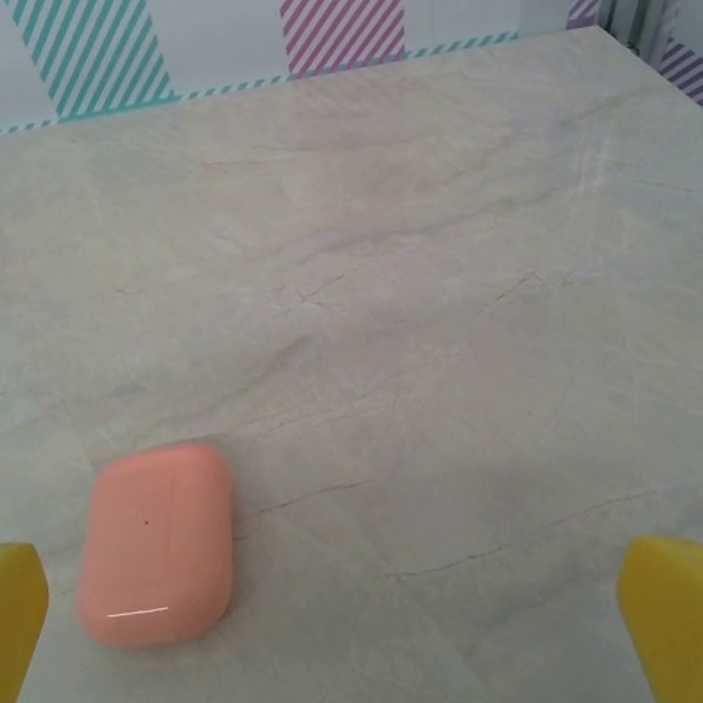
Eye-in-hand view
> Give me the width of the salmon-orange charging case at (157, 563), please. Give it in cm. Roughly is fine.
About 4 centimeters across.
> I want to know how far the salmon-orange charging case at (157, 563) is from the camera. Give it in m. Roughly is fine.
It's 0.16 meters away.
